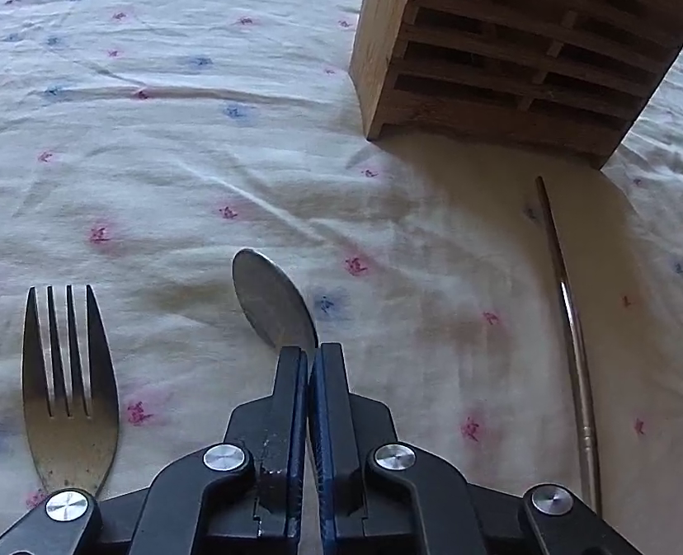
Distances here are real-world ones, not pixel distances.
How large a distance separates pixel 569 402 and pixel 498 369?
3.0 cm

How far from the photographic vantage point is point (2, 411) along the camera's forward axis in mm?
115

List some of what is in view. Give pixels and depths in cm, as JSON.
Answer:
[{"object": "spoon", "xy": [271, 303], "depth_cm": 14.0}, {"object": "fork", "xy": [65, 382], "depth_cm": 12.3}]

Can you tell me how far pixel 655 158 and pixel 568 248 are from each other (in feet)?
0.45

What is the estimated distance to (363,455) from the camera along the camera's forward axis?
86 mm

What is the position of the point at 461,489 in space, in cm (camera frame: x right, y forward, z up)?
(1.9, 7.5, -3.4)

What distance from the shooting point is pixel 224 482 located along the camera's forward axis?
3.00 inches

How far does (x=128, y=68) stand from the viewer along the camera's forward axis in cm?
20.6

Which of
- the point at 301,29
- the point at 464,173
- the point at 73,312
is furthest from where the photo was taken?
the point at 301,29

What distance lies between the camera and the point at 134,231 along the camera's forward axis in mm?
159

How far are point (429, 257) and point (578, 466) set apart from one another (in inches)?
3.61

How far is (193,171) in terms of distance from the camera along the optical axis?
0.18 m

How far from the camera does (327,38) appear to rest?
0.26 meters

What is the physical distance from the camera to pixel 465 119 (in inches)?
8.44

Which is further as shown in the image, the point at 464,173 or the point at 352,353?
the point at 464,173

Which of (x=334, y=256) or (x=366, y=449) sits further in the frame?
(x=334, y=256)

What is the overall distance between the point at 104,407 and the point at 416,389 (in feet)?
0.30

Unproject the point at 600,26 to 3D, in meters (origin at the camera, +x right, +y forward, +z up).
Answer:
(0.113, 0.178, 0.103)
